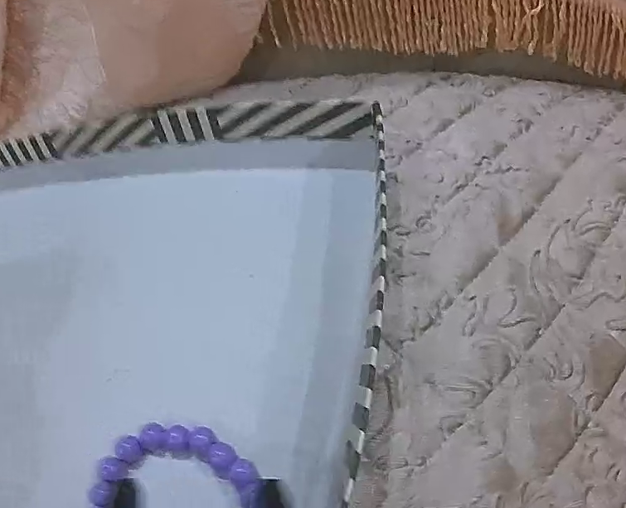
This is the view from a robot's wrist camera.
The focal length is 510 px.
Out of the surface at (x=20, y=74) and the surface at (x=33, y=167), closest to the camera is the surface at (x=33, y=167).
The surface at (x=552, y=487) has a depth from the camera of 138 millimetres.
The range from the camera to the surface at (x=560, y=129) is 260 millimetres.
